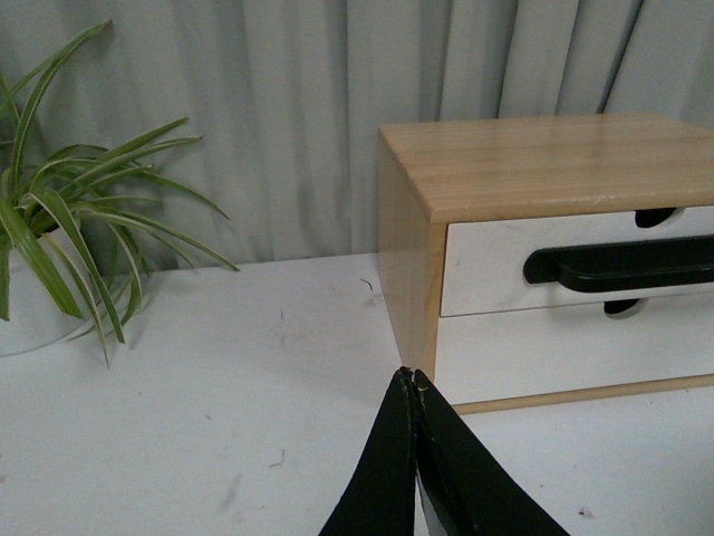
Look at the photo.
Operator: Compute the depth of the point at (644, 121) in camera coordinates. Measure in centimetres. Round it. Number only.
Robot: 53
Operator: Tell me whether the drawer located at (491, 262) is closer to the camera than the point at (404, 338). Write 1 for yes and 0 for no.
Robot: 1
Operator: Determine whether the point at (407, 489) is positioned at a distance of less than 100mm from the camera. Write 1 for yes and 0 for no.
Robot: 1
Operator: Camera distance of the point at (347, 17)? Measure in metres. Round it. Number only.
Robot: 0.50
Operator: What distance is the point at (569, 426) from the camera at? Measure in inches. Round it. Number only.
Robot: 15
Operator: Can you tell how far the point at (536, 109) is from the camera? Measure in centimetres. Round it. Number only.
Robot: 56
